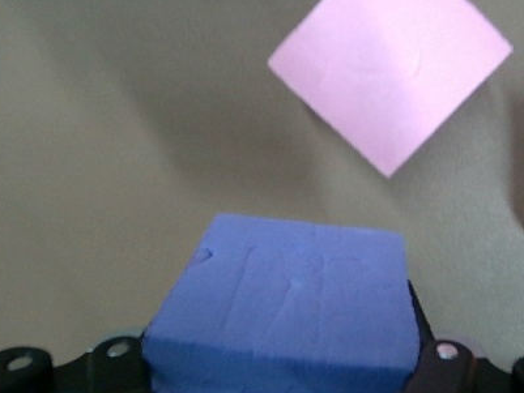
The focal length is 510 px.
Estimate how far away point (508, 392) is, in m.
0.107
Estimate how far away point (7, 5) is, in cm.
23.9
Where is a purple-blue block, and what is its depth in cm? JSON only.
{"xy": [282, 332], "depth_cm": 11.0}
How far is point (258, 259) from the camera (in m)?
0.137
